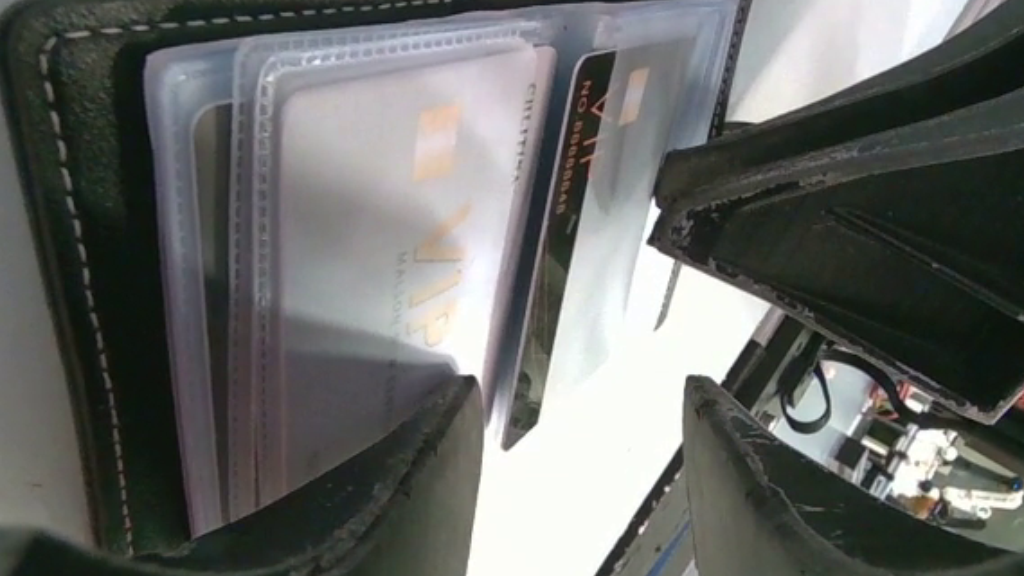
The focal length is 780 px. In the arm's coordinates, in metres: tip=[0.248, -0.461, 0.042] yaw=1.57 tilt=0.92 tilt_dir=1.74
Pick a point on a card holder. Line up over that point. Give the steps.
Card holder: at (76, 42)
Where the gripper would land: (507, 346)
Offset right in the picture ≈ -0.050 m
Offset up in the picture ≈ 0.083 m
Picture right, in the arm's axes = (cos(yaw), sin(yaw)) = (cos(1.57), sin(1.57)) = (0.001, 1.000)
Picture up, in the arm's axes = (-sin(yaw), cos(yaw)) = (-1.000, 0.001)
Move = offset right * picture right + offset up * picture up = -0.050 * (0.001, 1.000) + 0.083 * (-1.000, 0.001) = (-0.083, -0.050) m
Target = tip + move = (0.248, -0.461) + (-0.083, -0.050) = (0.165, -0.511) m
Length of the move = sqrt((-0.083)^2 + (-0.050)^2) = 0.097 m
Lined up before the move (within 0.02 m)? 0.097 >= 0.02, so no
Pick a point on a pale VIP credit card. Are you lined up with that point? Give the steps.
Pale VIP credit card: at (405, 141)
Where the gripper would land: (507, 346)
Offset right in the picture ≈ -0.018 m
Offset up in the picture ≈ 0.058 m
Picture right, in the arm's axes = (cos(yaw), sin(yaw)) = (cos(1.57), sin(1.57)) = (0.001, 1.000)
Picture up, in the arm's axes = (-sin(yaw), cos(yaw)) = (-1.000, 0.001)
Move = offset right * picture right + offset up * picture up = -0.018 * (0.001, 1.000) + 0.058 * (-1.000, 0.001) = (-0.058, -0.018) m
Target = tip + move = (0.248, -0.461) + (-0.058, -0.018) = (0.190, -0.479) m
Length of the move = sqrt((-0.058)^2 + (-0.018)^2) = 0.061 m
Lined up (within 0.02 m)? 0.061 >= 0.02, so no
